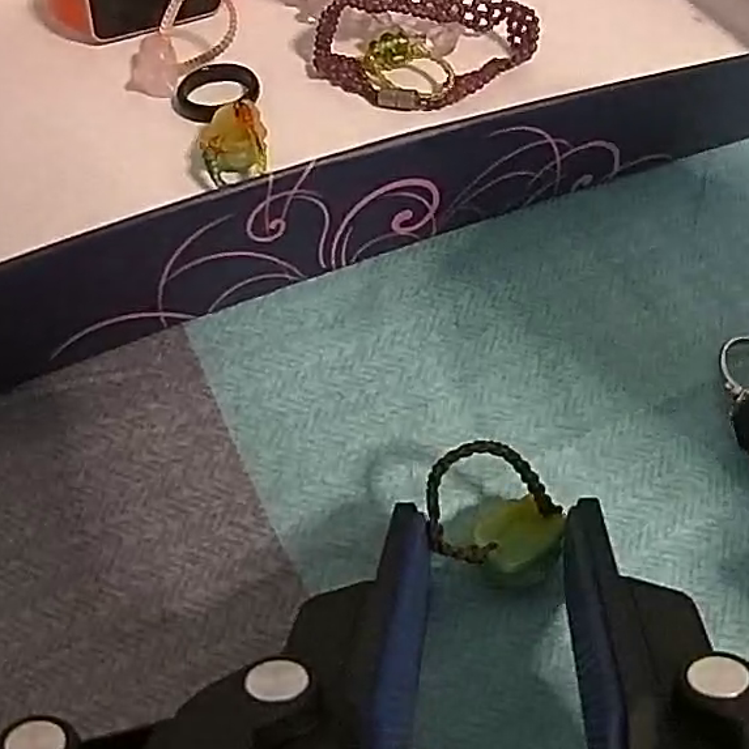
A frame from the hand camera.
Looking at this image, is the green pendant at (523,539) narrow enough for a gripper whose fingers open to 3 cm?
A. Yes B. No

A

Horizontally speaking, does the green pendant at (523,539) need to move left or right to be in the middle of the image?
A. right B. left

B

